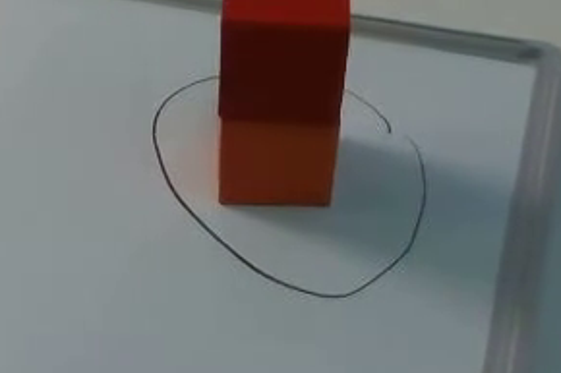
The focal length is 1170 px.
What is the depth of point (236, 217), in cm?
51.0
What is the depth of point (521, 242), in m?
0.50
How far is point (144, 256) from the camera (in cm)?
49.7
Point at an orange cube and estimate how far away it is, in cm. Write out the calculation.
Position in the image: (273, 163)
Edges: (218, 161), (332, 165)
Size in pixels = √((332 - 218)² + (165 - 161)²) = 114 px
Actual size ≈ 4.7 cm
Depth = focal length · actual size / size in pixels = 1170 · 4.7 / 114 = 48.2 cm
